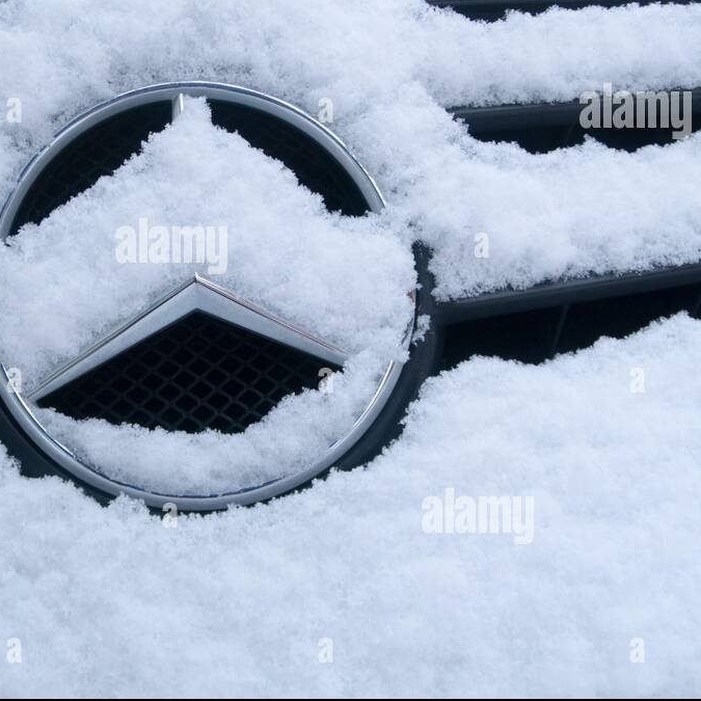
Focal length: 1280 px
How much distance separates the camera from the chrome circular ring? Reply in plain English.
Answer:
52.7 cm or so.
Measure the straight-line distance from the point at x=214, y=48 to the point at x=399, y=426. Reply in plain English.
Answer:
17.5 cm or so.
How far from the camera would you say the point at x=293, y=475 is? Reply in plain English.
Answer:
It's 50.4 cm away.
